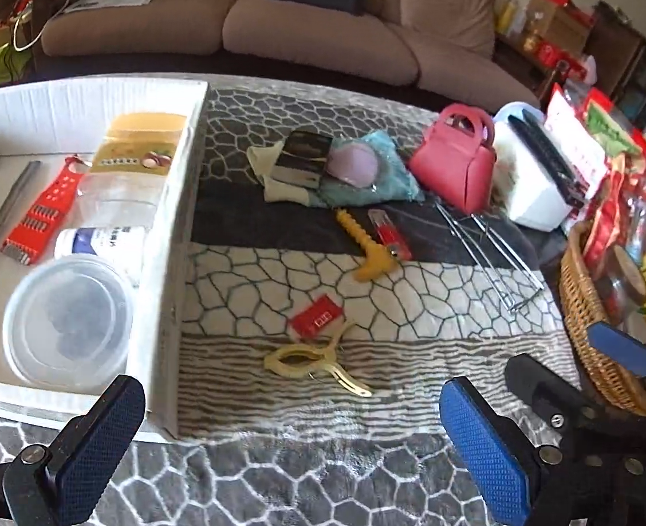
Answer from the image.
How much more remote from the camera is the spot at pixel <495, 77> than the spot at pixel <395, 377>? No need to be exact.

85 centimetres

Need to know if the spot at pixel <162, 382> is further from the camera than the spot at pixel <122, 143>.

no

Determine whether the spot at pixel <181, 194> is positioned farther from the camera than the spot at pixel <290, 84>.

no

